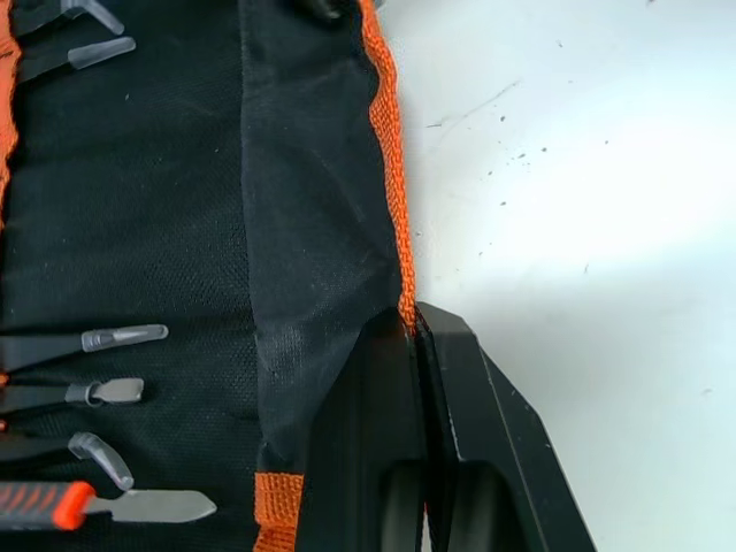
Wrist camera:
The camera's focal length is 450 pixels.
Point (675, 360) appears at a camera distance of 0.092 m.
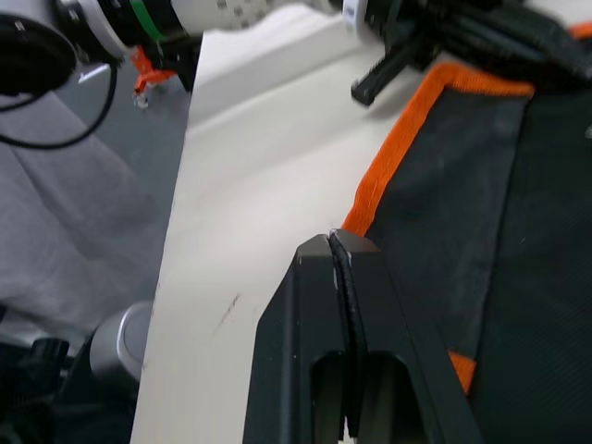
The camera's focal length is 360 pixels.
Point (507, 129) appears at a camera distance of 0.158 m.
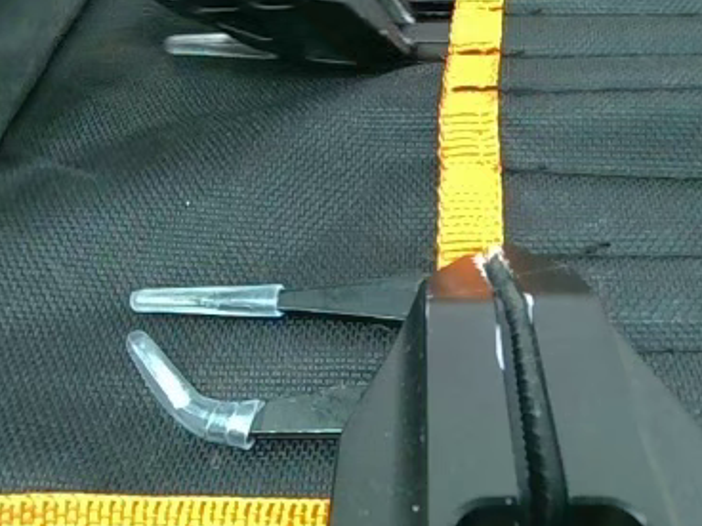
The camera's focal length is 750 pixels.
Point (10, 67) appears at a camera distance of 0.157 m.
